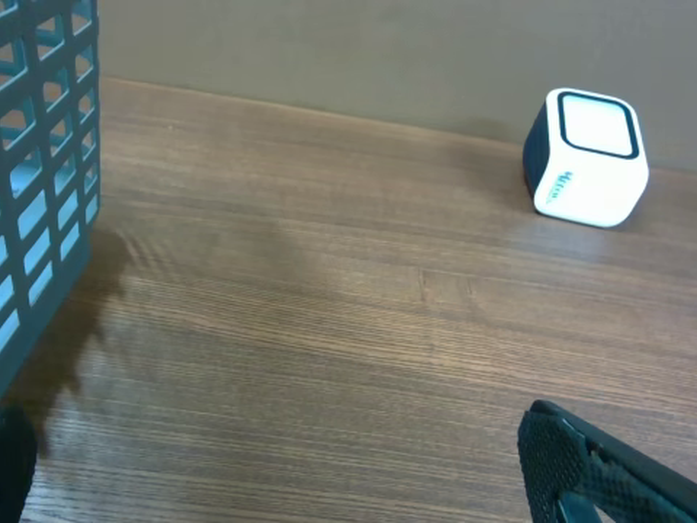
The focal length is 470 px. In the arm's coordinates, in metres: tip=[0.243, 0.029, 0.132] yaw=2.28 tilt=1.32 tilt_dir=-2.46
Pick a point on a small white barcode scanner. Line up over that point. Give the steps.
Small white barcode scanner: pixel (587, 172)
Where the gripper would land: below the image
Offset right in the image ≈ 0.289 m
Offset up in the image ≈ 0.328 m
Image right, in the arm's axes = (cos(yaw), sin(yaw)) = (cos(2.28), sin(2.28)) = (-0.651, 0.759)
Image up, in the arm's axes = (-sin(yaw), cos(yaw)) = (-0.759, -0.651)
Move = offset right × image right + offset up × image up = 0.289 × (-0.651, 0.759) + 0.328 × (-0.759, -0.651) = (-0.437, 0.006) m
Target = tip + move = (0.243, 0.029) + (-0.437, 0.006) = (-0.194, 0.035) m
Length of the move = √((-0.437)² + 0.006²) = 0.437 m
Lined up already (within 0.02 m)? 0.437 ≥ 0.02, so no
